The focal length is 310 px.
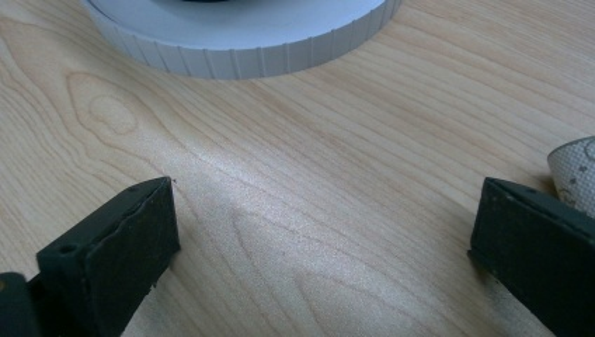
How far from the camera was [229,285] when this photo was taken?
90 mm

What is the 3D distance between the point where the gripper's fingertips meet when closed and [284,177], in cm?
1.5

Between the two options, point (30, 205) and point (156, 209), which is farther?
point (30, 205)

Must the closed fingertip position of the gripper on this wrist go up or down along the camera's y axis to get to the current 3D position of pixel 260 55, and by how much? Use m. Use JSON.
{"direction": "up", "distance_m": 0.050}

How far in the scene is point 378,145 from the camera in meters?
0.111

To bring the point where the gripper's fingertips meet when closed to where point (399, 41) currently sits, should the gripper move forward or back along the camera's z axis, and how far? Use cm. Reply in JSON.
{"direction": "forward", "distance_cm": 2.3}

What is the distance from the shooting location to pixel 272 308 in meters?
0.087

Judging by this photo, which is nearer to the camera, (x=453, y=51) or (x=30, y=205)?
(x=30, y=205)

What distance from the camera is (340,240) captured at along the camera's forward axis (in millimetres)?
95

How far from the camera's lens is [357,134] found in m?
0.113

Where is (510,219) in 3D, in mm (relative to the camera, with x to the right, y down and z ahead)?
(50, 12, 71)

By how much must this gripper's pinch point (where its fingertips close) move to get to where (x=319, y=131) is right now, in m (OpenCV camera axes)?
(-0.001, -0.020, 0.002)

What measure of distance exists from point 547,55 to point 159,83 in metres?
0.166

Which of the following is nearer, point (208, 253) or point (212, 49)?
point (208, 253)

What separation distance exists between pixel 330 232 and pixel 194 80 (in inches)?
3.27

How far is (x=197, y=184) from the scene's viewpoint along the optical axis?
10.5cm

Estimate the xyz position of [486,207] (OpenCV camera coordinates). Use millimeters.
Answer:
(49, 10, 78)

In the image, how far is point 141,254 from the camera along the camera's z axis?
0.219 ft

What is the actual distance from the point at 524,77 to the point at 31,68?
208 millimetres

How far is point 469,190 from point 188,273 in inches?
3.73

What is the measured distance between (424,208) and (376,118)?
0.124 ft

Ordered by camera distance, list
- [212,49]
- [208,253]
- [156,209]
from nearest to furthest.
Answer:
[156,209]
[208,253]
[212,49]

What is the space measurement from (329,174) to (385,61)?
0.060 meters

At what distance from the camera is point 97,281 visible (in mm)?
54

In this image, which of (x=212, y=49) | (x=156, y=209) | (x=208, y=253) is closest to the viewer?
(x=156, y=209)

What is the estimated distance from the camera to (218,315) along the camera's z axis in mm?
86

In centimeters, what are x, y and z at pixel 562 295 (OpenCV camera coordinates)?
(5.3, 2.6, 6.1)
